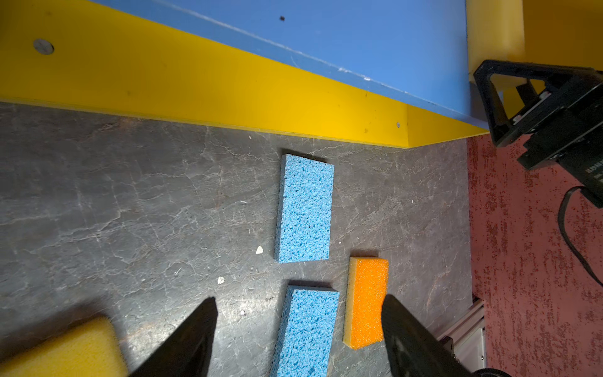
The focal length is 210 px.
Measured against the claw, the blue sponge seen at (306, 327) lies right.
To line the gripper up with the thick yellow sponge seen at (367, 278), it needs to move 0.103 m right.
Measured along the approach axis, the fingertips are short of the thick yellow sponge seen at (367, 278) by 0.160 m.
